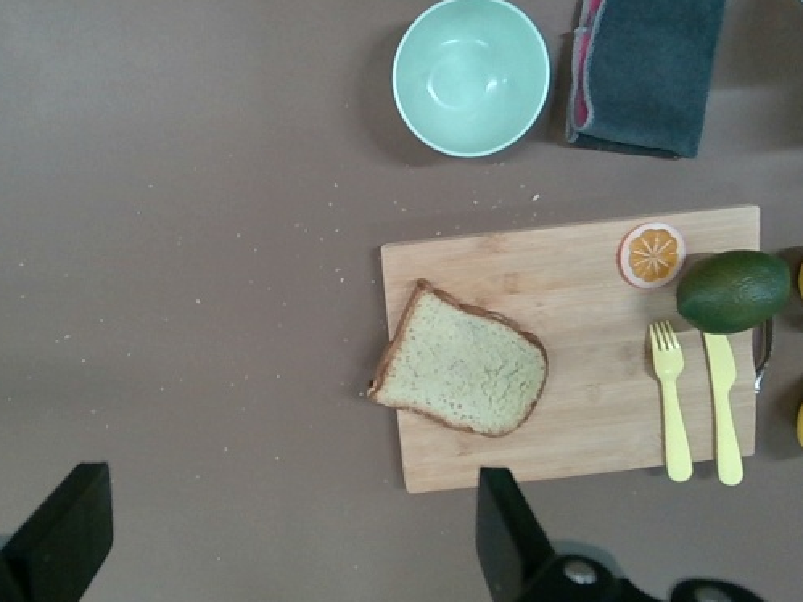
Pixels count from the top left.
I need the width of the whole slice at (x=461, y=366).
0.140 meters
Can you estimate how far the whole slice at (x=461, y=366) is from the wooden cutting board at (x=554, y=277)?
0.113 meters
